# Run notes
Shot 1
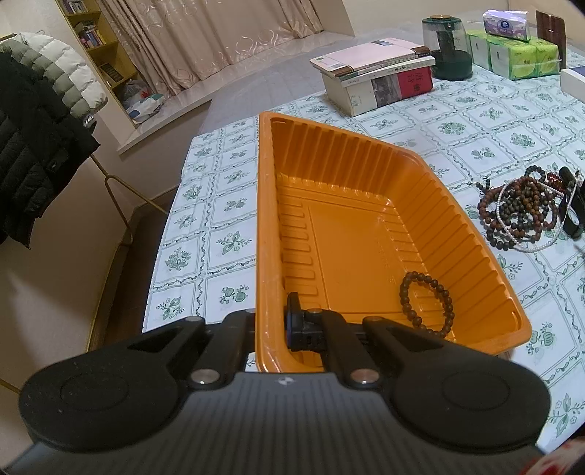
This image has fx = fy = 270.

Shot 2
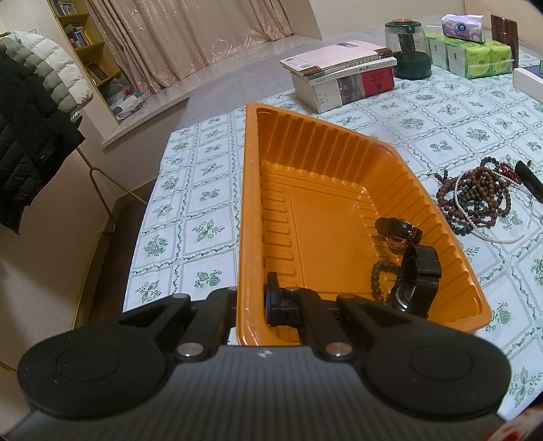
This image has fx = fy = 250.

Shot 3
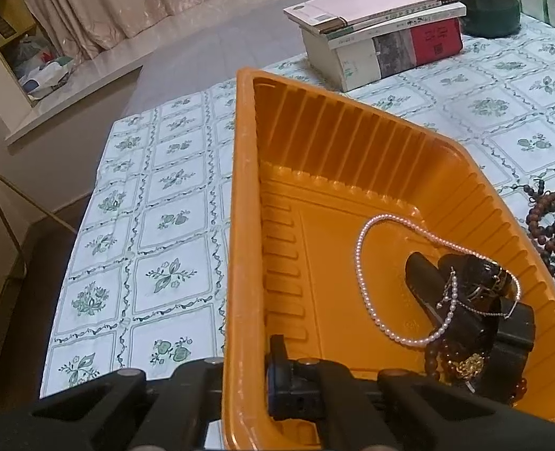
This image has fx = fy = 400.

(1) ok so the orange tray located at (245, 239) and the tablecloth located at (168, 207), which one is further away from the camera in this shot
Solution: tablecloth
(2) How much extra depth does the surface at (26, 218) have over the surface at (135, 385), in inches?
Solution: 54.7
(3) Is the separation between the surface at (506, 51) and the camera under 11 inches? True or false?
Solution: False.
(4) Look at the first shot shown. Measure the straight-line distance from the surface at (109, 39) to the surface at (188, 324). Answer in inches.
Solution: 95.6
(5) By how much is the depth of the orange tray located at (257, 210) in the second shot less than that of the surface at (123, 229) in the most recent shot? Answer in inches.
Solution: 11.7
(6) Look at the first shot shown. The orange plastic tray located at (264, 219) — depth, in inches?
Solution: 6.0
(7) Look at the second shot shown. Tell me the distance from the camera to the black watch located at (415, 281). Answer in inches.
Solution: 6.7
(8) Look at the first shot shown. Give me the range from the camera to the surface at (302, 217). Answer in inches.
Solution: 10.1
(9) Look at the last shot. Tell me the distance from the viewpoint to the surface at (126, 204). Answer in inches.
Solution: 18.9
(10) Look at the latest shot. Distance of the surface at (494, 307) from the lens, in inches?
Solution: 7.7
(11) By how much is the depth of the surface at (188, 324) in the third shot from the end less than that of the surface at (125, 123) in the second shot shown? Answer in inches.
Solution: 51.8
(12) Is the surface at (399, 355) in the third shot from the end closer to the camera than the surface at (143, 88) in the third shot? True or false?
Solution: True.
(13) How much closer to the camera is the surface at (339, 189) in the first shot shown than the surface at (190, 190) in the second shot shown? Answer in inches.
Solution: 6.0
